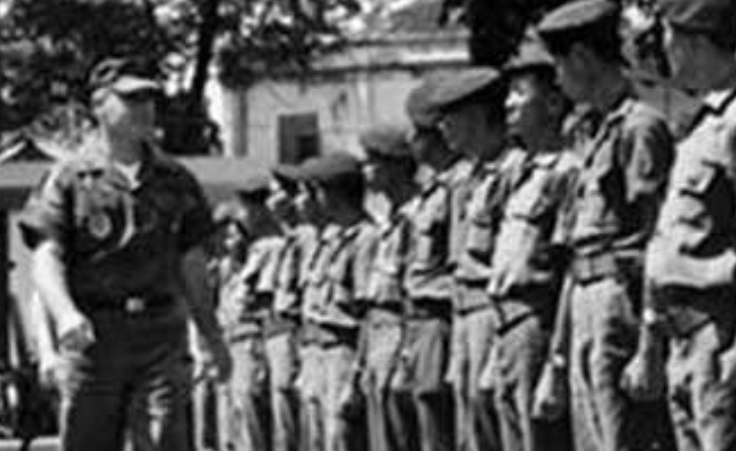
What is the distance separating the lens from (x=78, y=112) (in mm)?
44898

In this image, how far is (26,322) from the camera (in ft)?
146

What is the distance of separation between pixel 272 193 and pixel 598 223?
7566 millimetres

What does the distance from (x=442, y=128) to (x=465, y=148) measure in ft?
1.48

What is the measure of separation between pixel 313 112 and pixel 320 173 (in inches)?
1799

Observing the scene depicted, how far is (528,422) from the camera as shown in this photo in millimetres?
9821

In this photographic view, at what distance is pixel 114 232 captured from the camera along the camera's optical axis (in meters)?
11.1

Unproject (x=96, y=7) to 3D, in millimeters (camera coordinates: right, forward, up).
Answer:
(-4056, 43116, 3244)

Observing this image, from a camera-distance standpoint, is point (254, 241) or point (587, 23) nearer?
point (587, 23)

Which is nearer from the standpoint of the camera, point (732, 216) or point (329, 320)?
point (732, 216)

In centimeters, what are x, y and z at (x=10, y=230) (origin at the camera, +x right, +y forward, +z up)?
(-530, 4271, -7)

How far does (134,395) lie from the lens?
1116 cm

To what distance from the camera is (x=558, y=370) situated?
9520 mm

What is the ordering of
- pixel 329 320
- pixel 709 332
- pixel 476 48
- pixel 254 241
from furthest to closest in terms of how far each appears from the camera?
pixel 476 48
pixel 254 241
pixel 329 320
pixel 709 332

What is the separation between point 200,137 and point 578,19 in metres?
32.1

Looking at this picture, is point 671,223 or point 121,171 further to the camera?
point 121,171

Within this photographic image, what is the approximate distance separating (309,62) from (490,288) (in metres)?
33.1

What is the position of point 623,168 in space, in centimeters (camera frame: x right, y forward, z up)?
(82, 917, 18)

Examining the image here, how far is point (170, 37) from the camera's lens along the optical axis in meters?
43.2

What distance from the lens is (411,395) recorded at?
1219 centimetres

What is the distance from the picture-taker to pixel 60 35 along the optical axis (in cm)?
4366

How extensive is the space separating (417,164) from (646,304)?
4168 mm

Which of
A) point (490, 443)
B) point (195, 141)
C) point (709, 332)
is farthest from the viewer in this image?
point (195, 141)
